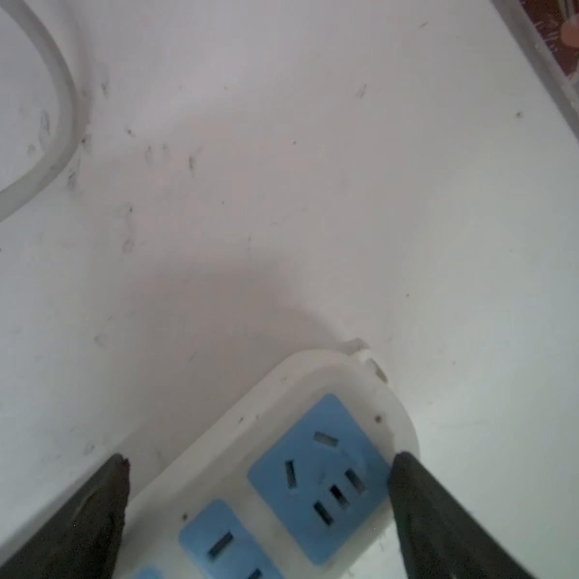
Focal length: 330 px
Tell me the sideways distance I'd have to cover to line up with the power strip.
right: 8 mm

